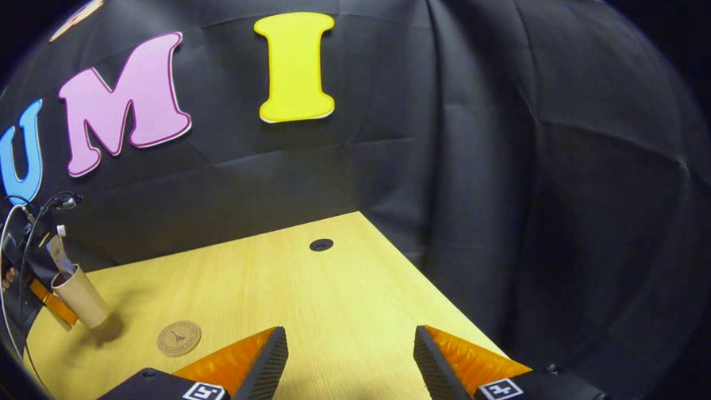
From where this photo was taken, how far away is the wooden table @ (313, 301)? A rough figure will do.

36 centimeters

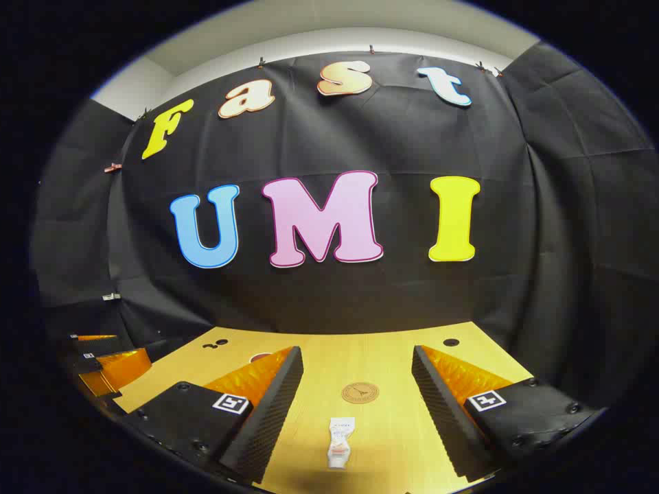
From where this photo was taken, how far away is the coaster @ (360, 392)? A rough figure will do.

42 centimeters

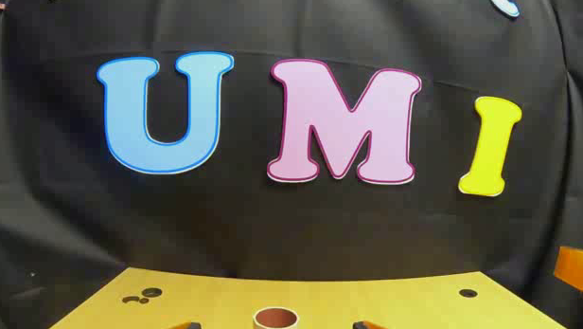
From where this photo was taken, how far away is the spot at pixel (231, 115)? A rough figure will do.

63 centimeters

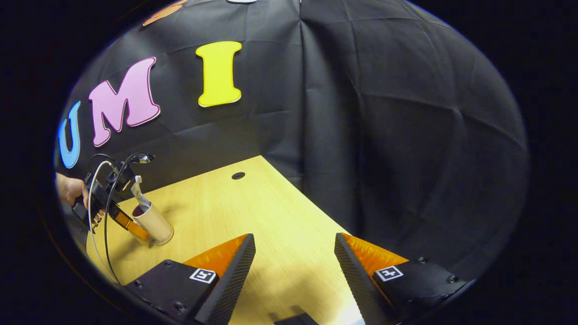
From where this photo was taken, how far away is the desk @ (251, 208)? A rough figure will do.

38 centimeters

